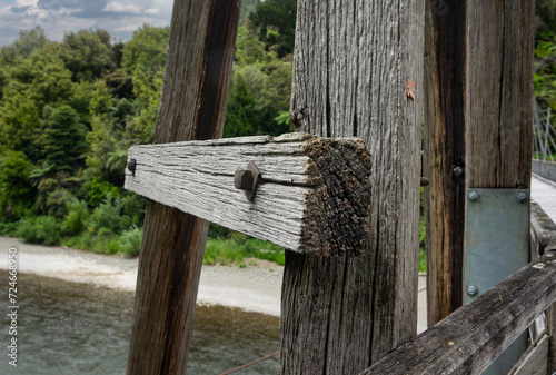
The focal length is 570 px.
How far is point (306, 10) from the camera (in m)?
1.155
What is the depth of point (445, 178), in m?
2.097
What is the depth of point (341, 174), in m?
1.015
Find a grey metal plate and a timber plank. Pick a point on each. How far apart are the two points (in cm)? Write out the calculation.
Grey metal plate: at (495, 250), depth ≈ 185.6 cm
Timber plank: at (284, 196), depth ≈ 100.9 cm
Offset in the image plane ≈ 72.7 cm
Depth offset = 185.6 − 100.9 = 84.7 cm
Distance = √(offset in the image plane² + depth offset²) = √(72.7² + 84.7²) = 111.6 cm
